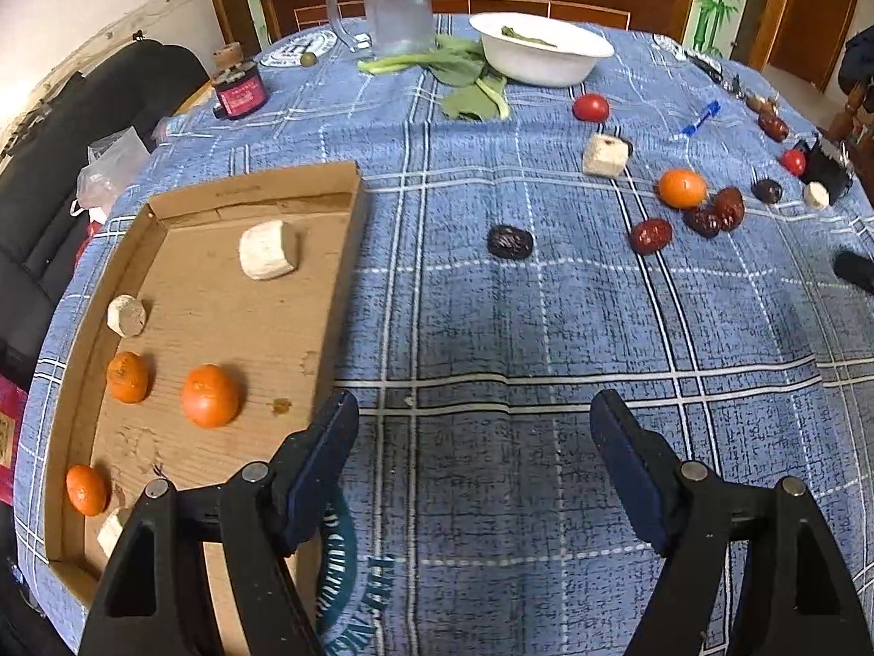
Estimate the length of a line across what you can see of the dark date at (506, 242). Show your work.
Actual span ≈ 2.8 cm
Opposite edges: (486, 239), (534, 246)
Span in pixels = √((534 − 486)² + (246 − 239)²) = 49 px
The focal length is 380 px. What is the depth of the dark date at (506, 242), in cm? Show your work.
Distance = focal length × actual span ÷ span in pixels = 380 × 2.8 ÷ 49 = 21.7 cm
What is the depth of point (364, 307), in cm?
20.2
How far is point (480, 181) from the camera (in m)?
0.26
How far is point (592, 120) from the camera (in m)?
0.30
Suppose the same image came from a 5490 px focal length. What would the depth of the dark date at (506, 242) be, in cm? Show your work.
Distance = focal length × actual span ÷ span in pixels = 5490 × 2.8 ÷ 49 = 313.7 cm
